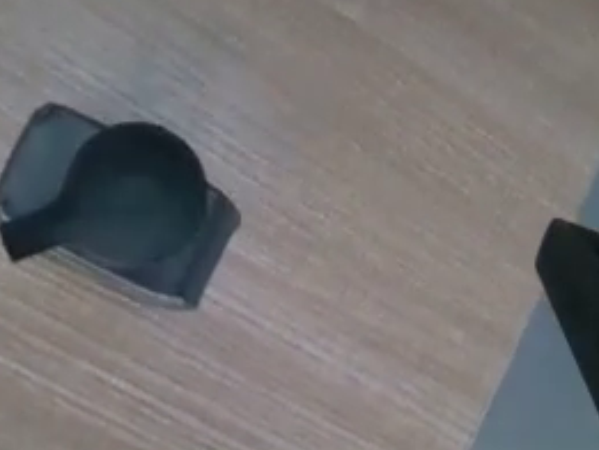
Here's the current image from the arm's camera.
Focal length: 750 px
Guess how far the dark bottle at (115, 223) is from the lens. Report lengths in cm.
15.7 cm.
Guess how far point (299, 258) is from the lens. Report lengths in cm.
32.7 cm.
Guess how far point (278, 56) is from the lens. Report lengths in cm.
33.1 cm.
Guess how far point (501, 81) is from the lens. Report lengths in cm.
37.2 cm.
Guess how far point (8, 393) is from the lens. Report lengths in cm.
27.7 cm.
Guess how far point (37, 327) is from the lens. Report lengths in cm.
28.3 cm.
